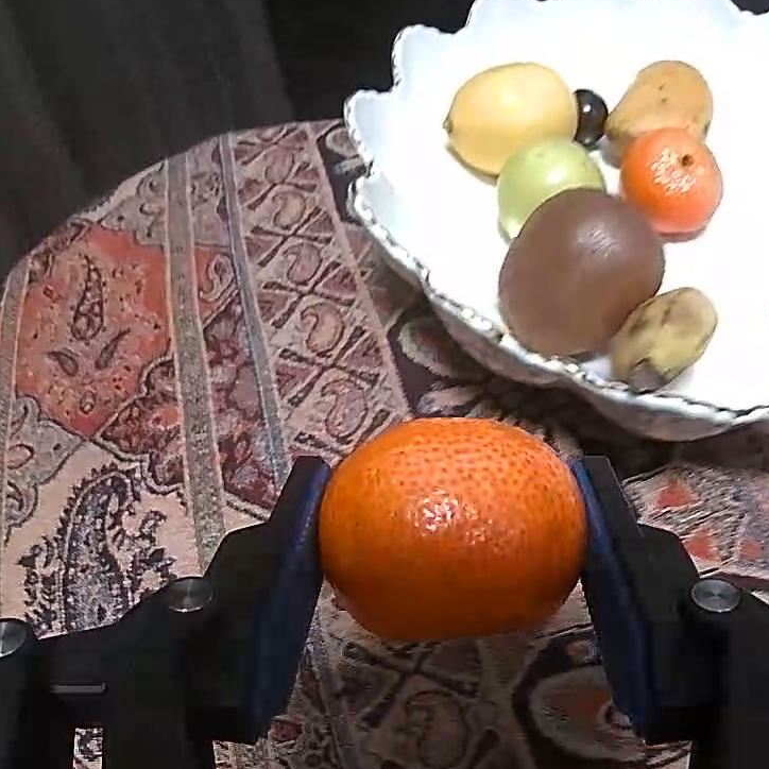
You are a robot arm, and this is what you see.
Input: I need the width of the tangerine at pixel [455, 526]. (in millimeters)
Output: approx. 41 millimeters
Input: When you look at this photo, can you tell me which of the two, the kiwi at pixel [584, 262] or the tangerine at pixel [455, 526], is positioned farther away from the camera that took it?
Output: the kiwi
